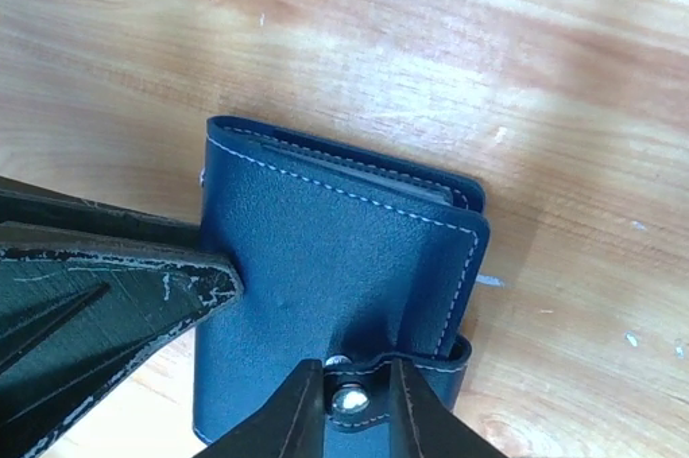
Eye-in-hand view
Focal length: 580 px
**Question:** How far away from the fingertips is the card holder @ column 345, row 226?
**Answer:** 3.8 cm.

